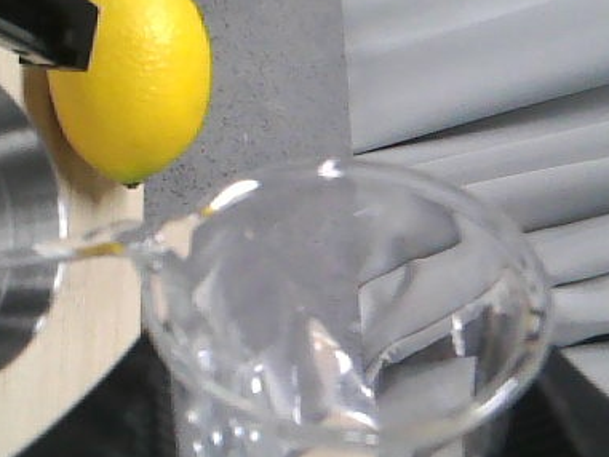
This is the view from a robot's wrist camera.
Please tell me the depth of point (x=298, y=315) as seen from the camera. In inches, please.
4.8 in
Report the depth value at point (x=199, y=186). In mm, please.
457 mm
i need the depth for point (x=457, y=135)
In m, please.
0.684 m
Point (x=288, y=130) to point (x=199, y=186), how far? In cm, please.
14.4 cm
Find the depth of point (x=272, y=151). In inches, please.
21.8 in
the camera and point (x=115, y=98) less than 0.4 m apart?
yes
